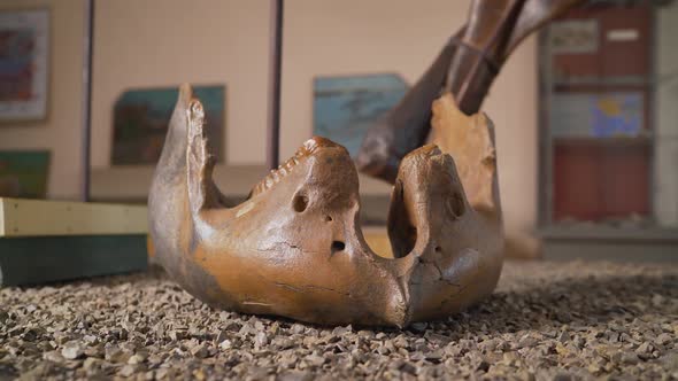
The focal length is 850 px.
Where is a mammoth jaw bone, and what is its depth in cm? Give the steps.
Pixel: (325, 233)
Opposite edges: (149, 216), (501, 247)
Span in pixels = √((501 − 149)² + (247 − 216)²) = 353 px
Actual span ≈ 49.0 cm
Depth = focal length × actual span / span in pixels = 850 × 49.0 / 353 = 118.0 cm
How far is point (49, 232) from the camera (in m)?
1.517
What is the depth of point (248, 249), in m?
1.180
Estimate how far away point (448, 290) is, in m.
1.186
